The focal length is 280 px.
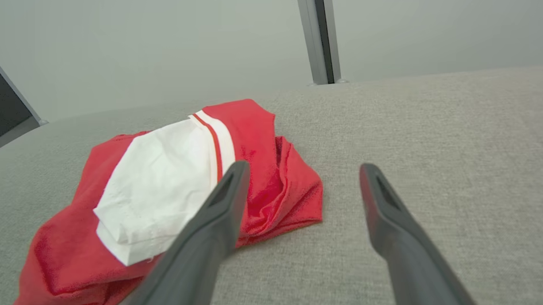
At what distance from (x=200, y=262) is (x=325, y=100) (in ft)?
1.007

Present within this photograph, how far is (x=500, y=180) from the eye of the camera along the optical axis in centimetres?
17.6

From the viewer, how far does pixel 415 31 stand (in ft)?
1.907

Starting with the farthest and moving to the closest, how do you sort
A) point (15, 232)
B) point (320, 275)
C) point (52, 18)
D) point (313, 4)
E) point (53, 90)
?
1. point (53, 90)
2. point (52, 18)
3. point (313, 4)
4. point (15, 232)
5. point (320, 275)

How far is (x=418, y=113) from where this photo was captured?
26.9cm

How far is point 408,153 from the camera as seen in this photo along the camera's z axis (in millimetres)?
221

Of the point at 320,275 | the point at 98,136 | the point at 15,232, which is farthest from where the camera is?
the point at 98,136

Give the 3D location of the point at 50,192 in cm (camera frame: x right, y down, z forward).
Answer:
(-23.4, 4.3, 32.4)

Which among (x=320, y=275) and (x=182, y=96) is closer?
(x=320, y=275)

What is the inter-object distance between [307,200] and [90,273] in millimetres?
134

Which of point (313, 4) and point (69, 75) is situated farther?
point (69, 75)

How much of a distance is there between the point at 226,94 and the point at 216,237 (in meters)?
0.753

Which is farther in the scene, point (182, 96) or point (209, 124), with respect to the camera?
point (182, 96)

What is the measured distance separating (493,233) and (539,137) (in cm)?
11.5

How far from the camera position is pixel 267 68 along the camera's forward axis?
28.61 inches

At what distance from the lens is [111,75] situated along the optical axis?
2.832ft

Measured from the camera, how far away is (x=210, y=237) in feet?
0.255

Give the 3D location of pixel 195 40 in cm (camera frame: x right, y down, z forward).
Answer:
(-18.7, -28.0, 73.2)

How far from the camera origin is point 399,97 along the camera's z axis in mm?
312

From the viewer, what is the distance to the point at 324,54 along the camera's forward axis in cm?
68.9

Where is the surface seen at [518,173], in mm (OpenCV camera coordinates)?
(173, 15, 176)

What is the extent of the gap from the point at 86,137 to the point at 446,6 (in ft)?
2.277

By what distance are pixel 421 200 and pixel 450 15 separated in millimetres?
554
